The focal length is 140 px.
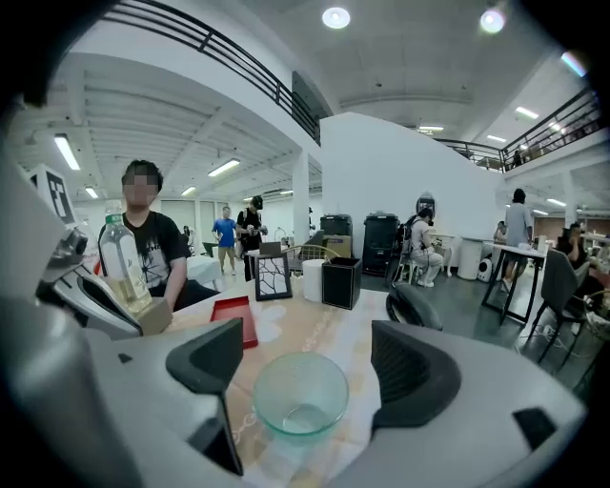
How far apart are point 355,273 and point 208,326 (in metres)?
0.325

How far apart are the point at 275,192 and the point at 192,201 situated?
3008 millimetres

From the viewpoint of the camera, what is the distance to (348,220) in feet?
8.175

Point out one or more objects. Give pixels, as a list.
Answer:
- cup [300, 395]

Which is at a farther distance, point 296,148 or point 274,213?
point 274,213

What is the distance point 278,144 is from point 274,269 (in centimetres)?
299.7

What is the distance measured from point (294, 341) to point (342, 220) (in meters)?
2.385

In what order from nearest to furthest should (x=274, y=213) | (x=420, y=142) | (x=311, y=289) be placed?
(x=311, y=289) < (x=420, y=142) < (x=274, y=213)

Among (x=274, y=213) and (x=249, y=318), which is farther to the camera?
(x=274, y=213)

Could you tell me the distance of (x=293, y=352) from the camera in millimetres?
224

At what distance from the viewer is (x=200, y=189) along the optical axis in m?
3.964

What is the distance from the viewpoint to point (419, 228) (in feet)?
5.168

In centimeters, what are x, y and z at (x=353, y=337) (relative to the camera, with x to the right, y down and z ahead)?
(9.5, 17.5, 25.0)

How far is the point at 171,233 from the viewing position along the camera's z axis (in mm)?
588

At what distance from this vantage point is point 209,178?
3.508 metres

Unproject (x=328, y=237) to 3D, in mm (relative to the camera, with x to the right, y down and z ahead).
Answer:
(376, -178, 2292)

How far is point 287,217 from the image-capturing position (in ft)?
16.027

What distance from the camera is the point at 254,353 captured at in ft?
0.716
